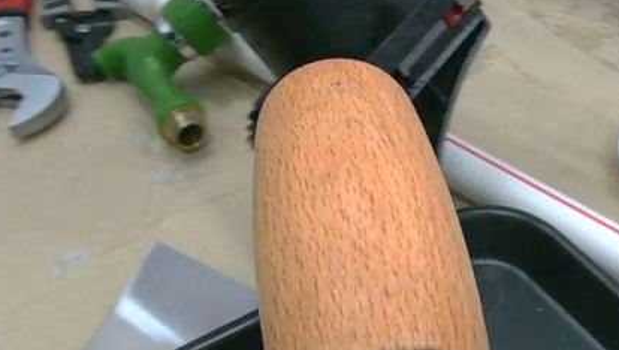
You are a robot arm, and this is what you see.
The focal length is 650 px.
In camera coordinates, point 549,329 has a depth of 11 inches.
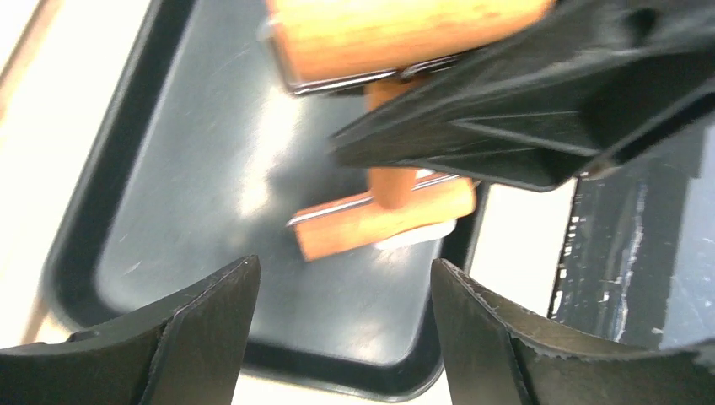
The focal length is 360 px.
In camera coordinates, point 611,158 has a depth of 5 inches.
